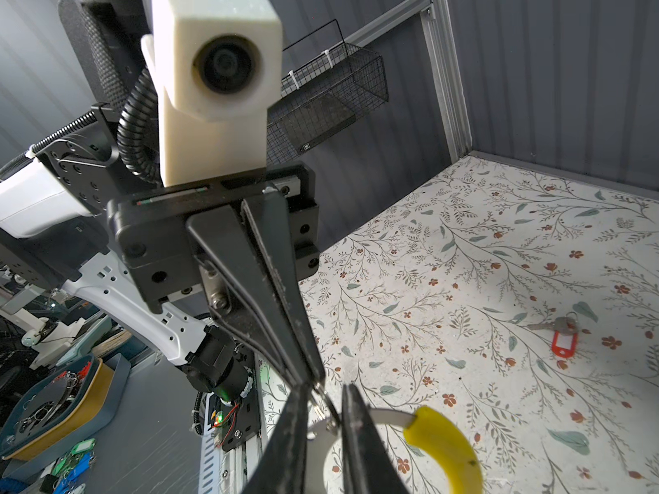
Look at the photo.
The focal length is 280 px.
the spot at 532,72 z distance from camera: 54.7 centimetres
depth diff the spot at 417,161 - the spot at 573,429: 51.8 centimetres
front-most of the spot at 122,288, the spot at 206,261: the spot at 206,261
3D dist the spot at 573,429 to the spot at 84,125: 53.3 centimetres
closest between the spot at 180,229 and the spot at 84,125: the spot at 180,229
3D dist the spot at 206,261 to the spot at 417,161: 80.8 centimetres
